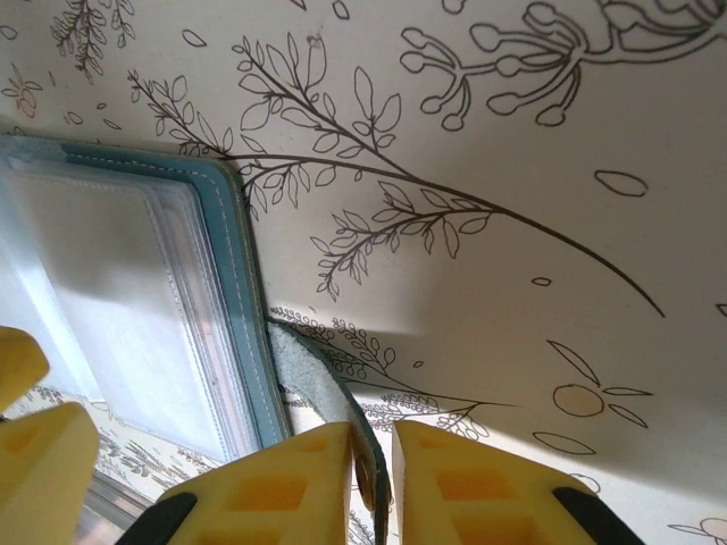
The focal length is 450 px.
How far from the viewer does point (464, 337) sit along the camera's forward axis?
0.087 metres

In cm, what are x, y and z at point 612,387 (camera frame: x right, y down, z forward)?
(4.3, 2.0, 7.7)

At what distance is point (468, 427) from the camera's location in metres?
0.098

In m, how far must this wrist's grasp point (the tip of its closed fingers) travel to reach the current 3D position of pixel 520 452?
0.032

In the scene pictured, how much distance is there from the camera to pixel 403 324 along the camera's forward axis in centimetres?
9.2

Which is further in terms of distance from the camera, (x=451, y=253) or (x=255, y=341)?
(x=255, y=341)

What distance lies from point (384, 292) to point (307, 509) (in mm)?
43

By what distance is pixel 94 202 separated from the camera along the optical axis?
0.107 m

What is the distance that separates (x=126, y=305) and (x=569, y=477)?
114 millimetres

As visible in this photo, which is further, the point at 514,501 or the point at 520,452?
the point at 520,452

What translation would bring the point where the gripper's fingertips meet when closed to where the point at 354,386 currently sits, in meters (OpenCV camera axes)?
(-0.004, -0.007, 0.017)

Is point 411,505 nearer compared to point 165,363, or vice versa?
point 411,505

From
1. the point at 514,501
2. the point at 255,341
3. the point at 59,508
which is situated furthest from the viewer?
the point at 255,341

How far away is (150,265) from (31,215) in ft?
0.139

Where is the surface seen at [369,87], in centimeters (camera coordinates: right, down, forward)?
(0.0, -2.9, 7.1)

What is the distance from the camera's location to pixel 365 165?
7.8 cm

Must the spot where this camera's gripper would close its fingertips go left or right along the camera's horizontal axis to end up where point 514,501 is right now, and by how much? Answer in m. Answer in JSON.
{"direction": "right", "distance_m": 0.019}

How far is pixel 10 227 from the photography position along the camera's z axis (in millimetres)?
132

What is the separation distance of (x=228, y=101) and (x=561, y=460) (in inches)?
3.86

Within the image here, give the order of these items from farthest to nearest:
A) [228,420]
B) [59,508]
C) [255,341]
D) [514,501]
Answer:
[228,420] → [255,341] → [59,508] → [514,501]

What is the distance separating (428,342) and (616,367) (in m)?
0.034

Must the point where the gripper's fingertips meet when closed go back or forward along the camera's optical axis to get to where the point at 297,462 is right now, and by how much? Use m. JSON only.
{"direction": "back", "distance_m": 0.021}

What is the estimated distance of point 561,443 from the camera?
3.47 inches

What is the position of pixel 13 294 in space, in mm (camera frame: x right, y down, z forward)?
(-124, 8, 153)

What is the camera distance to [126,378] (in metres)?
0.144

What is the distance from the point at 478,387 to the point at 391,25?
2.69 inches

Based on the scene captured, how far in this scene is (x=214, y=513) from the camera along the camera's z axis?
5.9cm
